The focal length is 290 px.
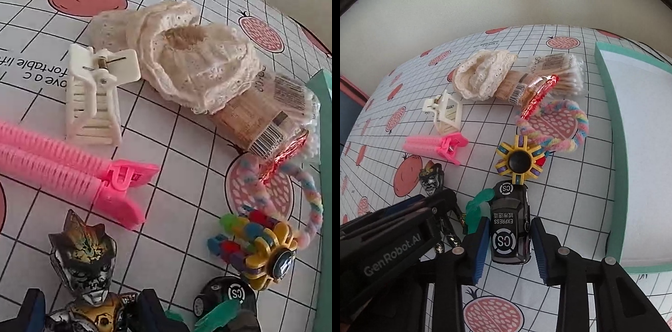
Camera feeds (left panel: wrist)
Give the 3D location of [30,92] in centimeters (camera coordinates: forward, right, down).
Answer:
(17.0, -8.5, -5.2)

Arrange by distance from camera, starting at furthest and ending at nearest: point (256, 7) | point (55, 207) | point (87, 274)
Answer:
point (256, 7) > point (55, 207) > point (87, 274)

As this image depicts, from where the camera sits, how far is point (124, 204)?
146mm

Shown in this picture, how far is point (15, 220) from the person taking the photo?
0.433 feet

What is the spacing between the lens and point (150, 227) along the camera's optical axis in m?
0.161

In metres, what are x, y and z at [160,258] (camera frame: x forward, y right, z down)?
(0.156, -0.002, 0.052)

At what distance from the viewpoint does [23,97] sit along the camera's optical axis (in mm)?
166

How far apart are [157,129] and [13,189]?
101 mm

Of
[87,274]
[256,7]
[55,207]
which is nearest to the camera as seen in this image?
[87,274]

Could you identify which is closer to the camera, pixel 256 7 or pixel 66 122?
pixel 66 122

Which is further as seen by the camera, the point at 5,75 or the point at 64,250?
the point at 5,75

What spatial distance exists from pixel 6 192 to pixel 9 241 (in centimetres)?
2.7

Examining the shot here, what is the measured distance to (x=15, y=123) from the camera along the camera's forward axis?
15.5 centimetres

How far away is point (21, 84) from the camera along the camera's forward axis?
0.169 m

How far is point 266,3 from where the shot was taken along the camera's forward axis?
1.218 ft

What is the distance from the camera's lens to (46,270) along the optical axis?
0.425ft

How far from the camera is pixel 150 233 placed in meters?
0.160

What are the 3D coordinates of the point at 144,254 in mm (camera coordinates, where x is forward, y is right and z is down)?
(153, -11, 48)

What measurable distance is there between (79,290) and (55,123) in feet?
0.352

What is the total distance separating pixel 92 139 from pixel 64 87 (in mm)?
50

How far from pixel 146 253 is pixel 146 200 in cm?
3.1

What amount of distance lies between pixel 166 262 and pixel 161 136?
82 mm
